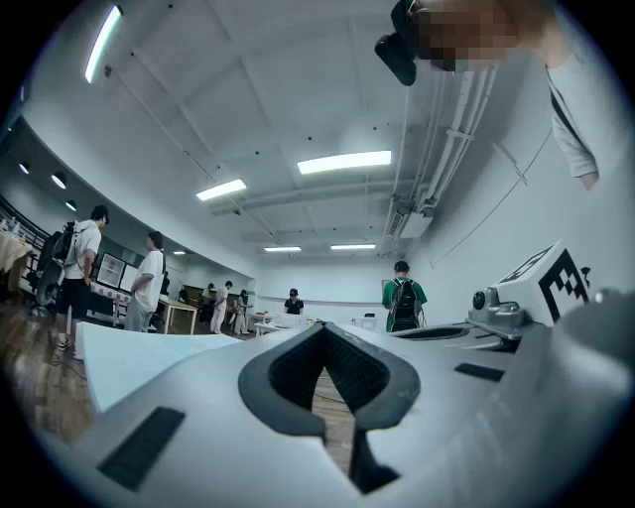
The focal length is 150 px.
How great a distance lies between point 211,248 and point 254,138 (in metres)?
3.212

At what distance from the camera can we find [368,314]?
408.8cm

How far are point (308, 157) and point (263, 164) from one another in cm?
89.7

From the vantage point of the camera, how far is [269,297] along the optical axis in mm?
5210

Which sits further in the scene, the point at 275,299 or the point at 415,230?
the point at 275,299

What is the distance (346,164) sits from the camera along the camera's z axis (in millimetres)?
1668

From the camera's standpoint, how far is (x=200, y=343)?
788 millimetres

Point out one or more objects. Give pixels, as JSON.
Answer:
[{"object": "table", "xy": [130, 362]}]

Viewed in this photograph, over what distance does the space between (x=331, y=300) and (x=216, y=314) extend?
11.559 ft

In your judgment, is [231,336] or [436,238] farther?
[231,336]

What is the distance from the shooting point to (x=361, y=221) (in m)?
3.861

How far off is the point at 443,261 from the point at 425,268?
0.833 meters

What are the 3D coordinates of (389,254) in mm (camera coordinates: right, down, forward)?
(2358, 111, 4746)

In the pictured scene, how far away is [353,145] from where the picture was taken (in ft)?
6.984

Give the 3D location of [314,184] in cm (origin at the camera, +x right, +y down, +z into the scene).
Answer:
(-10.2, -138.1, 291.9)

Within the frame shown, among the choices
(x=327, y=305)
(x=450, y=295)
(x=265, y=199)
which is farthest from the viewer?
(x=327, y=305)

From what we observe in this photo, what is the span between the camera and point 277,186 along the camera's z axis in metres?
3.062

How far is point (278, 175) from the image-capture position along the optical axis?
9.187ft
